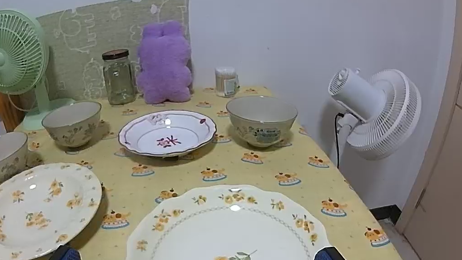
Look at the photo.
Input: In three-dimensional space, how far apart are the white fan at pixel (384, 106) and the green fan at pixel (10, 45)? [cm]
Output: about 94.6 cm
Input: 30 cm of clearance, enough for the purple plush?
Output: yes
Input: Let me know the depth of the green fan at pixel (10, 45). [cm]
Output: about 46.9 cm
